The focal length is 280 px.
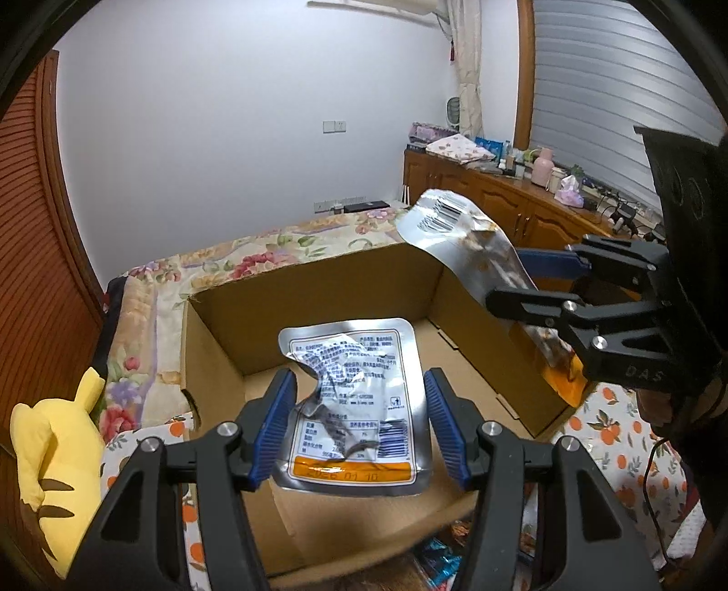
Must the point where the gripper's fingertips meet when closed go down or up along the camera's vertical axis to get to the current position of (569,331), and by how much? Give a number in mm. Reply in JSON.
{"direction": "up", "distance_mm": 21}

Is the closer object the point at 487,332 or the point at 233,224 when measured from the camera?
the point at 487,332

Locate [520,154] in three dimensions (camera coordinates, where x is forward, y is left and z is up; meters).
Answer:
(1.398, -1.009, 0.943)

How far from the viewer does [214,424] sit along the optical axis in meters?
0.168

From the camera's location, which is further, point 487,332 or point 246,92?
point 246,92

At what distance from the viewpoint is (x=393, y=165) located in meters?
2.021

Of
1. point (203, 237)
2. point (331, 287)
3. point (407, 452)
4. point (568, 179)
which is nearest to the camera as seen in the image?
point (407, 452)

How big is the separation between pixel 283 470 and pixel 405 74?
2.317 m

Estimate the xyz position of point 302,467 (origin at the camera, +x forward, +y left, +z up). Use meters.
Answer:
(0.092, 0.023, -0.064)

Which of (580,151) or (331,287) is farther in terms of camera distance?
(580,151)

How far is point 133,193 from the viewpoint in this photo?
1235 mm

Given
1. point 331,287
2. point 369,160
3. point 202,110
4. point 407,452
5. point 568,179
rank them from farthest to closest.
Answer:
point 369,160 → point 202,110 → point 568,179 → point 331,287 → point 407,452

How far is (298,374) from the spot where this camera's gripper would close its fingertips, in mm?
195

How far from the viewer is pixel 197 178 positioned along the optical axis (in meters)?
1.429

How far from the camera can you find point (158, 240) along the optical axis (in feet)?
4.943

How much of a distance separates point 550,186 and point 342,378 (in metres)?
1.677

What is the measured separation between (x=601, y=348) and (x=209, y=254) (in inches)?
48.93

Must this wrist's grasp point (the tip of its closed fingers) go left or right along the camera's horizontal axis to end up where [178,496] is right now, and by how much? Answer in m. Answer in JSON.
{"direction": "left", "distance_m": 0.054}

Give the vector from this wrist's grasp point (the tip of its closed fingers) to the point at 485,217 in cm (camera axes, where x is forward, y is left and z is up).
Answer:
(1.3, -7.0, 8.2)

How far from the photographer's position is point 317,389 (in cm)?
10.7

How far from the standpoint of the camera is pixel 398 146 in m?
1.932

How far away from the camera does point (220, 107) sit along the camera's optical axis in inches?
48.44

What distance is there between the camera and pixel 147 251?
1499 mm

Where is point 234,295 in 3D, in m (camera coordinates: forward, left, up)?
(0.241, 0.119, 0.006)

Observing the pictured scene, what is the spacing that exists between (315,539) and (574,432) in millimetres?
299

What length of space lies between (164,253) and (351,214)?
135.6cm

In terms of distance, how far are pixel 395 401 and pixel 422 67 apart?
2.385m
